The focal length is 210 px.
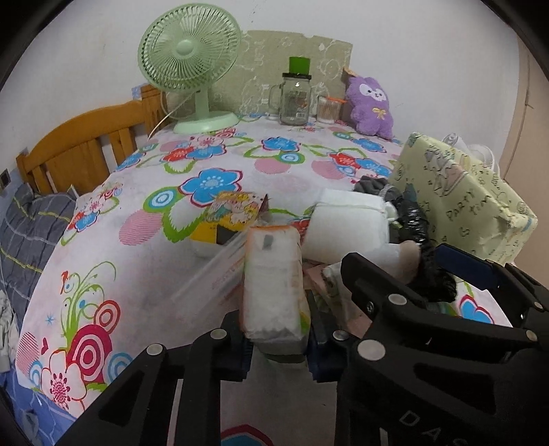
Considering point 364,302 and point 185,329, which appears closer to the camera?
point 364,302

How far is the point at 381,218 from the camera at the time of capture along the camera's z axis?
0.175 m

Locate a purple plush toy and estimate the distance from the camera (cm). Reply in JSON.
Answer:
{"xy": [372, 103], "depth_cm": 44.9}

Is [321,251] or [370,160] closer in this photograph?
[321,251]

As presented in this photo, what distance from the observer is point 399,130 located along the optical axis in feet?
2.017

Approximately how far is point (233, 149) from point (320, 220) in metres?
0.244

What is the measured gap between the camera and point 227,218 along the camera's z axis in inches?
6.76

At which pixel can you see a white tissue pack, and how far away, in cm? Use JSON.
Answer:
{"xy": [275, 288], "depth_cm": 7.4}

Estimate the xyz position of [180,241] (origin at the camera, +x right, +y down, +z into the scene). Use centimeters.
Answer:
(-9.0, 0.2, 18.4)

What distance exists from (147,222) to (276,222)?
142 mm

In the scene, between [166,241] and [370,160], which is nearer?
[166,241]

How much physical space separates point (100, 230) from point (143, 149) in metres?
0.266

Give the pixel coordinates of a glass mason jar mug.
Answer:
[294,99]

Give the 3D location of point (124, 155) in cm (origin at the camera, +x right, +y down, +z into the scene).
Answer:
(-53.1, -29.3, 54.9)

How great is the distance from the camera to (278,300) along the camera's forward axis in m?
0.070

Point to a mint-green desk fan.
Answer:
(190, 61)

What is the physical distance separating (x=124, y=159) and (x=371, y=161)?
2.474 feet

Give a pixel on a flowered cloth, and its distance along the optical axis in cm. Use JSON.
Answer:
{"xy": [137, 213], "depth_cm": 21.2}

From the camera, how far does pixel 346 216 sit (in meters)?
0.177

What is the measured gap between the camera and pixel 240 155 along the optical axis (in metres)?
0.322

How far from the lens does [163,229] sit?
0.194m

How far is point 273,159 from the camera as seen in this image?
0.315m
